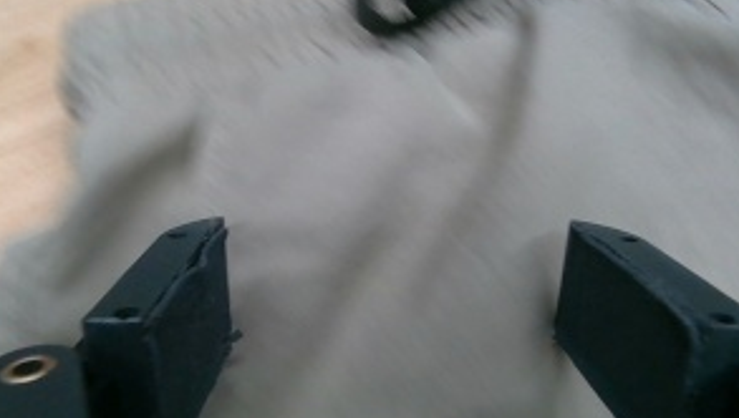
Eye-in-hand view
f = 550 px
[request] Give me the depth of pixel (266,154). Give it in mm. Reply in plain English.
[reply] Depth: 141 millimetres.
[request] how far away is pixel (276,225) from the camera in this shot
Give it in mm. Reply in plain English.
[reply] About 124 millimetres from the camera.
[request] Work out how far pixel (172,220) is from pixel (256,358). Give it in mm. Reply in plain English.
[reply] I'd say 44 millimetres.
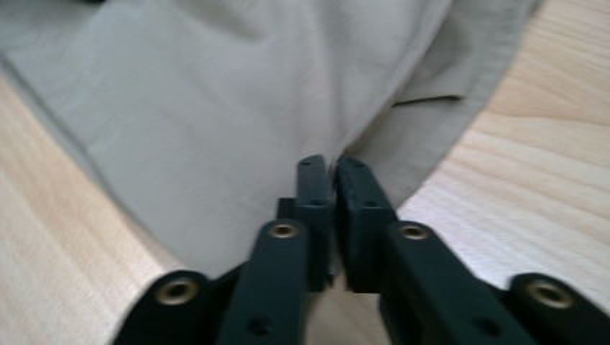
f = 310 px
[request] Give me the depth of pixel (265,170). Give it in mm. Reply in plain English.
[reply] Depth: 110 millimetres.
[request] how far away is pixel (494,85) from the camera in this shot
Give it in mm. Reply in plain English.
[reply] About 140 millimetres from the camera.
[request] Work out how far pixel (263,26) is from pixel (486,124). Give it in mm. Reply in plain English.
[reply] I'd say 113 millimetres.
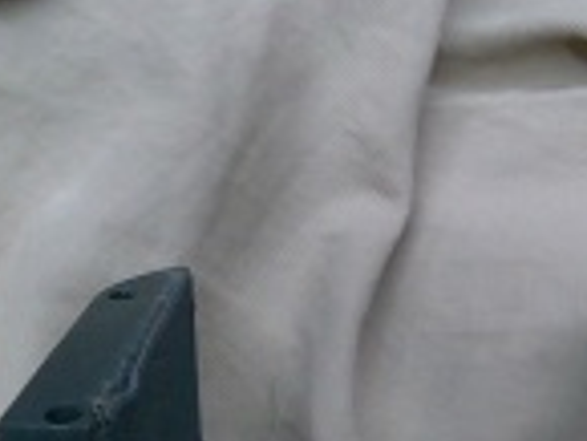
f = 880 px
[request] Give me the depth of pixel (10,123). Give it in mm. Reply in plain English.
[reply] Depth: 112 millimetres.
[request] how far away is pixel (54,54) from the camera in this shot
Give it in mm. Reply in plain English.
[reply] About 118 millimetres from the camera.
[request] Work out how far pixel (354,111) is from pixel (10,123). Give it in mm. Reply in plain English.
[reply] I'd say 43 millimetres.
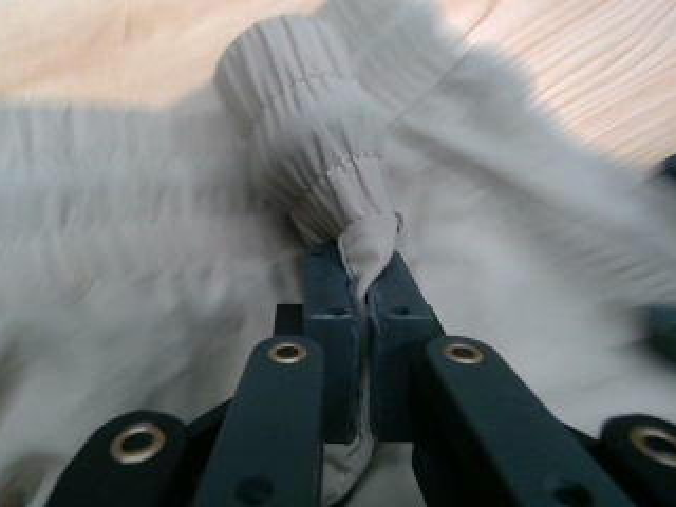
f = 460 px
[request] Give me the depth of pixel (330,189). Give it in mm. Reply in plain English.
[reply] Depth: 108 millimetres.
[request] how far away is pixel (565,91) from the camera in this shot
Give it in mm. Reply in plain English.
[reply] About 195 millimetres from the camera.
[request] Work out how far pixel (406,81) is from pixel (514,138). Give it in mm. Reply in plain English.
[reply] I'd say 47 millimetres.
